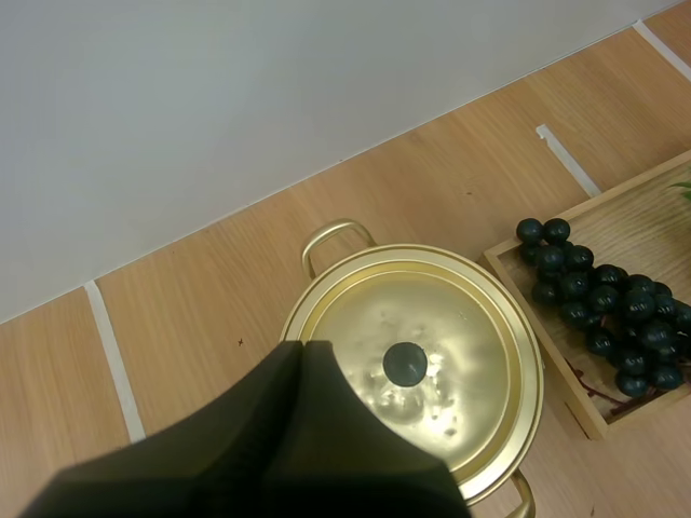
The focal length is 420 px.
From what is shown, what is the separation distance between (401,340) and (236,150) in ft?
0.63

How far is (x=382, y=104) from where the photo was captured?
36.5 centimetres

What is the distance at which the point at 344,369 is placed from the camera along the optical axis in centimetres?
27.6

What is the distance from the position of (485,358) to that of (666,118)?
0.33 meters

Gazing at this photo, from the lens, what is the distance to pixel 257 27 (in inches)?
9.59

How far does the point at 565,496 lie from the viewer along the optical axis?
0.30 meters

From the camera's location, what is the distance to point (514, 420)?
0.26 metres

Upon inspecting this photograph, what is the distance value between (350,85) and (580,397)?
0.954 ft

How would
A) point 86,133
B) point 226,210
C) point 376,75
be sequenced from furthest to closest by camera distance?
point 226,210 → point 376,75 → point 86,133

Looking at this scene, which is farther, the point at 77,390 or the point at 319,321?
the point at 77,390

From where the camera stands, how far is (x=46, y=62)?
0.673ft

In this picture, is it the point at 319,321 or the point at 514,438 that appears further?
the point at 319,321

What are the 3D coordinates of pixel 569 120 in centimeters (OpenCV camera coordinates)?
(21.4, -13.6, 41.2)

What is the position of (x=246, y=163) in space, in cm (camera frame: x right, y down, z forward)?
(-8.8, -7.8, 34.8)

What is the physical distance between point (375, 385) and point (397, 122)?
0.25 metres

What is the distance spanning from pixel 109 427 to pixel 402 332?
0.26 metres

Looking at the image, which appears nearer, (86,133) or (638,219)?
(86,133)

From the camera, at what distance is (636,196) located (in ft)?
1.21

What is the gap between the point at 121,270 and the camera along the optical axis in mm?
391

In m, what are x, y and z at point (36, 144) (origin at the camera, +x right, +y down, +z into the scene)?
(-0.184, -0.066, 0.241)

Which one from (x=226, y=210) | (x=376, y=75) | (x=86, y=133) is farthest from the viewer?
(x=226, y=210)

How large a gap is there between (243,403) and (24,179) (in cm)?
26.5

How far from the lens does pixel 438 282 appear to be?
0.958 feet
